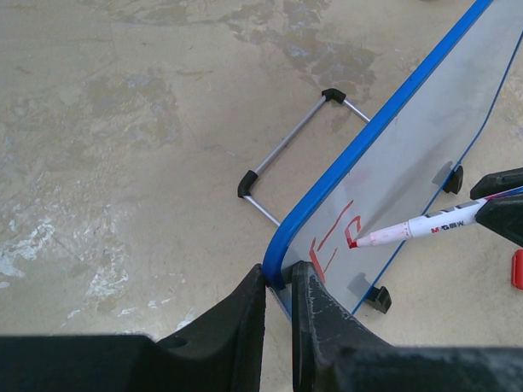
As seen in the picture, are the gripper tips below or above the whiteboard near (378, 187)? Below
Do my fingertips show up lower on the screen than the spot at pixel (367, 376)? No
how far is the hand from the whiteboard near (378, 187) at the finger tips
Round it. Approx. 6 cm
